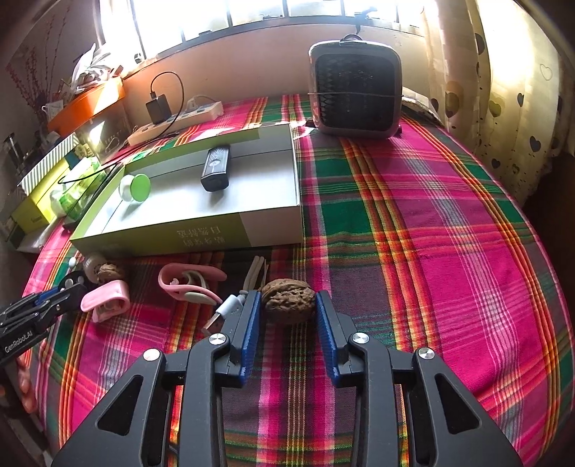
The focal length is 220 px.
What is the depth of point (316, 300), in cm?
11.5
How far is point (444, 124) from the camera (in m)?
0.298
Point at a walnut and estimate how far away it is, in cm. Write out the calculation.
Pixel: (288, 300)
Edge pixels: (288, 278), (288, 324)
Apparent size = 324 - 278 = 46 px
Real size ≈ 2.5 cm
Distance from the camera = focal length · real size / apparent size = 220 · 2.5 / 46 = 12.0 cm
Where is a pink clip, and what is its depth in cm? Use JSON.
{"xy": [108, 300], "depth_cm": 12.2}
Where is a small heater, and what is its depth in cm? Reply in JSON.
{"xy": [356, 86], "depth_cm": 20.3}
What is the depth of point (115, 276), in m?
0.136
